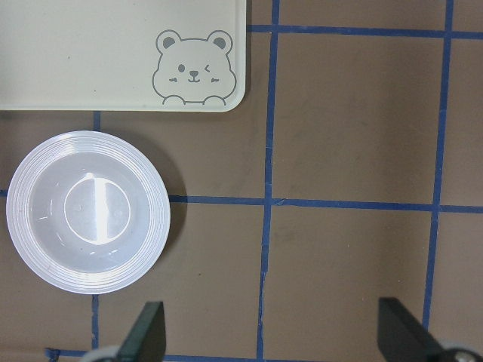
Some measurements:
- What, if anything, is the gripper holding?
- The gripper isn't holding anything.
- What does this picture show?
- A round white dish and a pale board with a winking bear drawing lie on a brown surface marked with a grid of blue lines, with dark gripper fingers at the bottom edge.
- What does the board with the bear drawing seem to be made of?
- It seems to be made of plastic.
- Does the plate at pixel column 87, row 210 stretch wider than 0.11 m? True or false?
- true
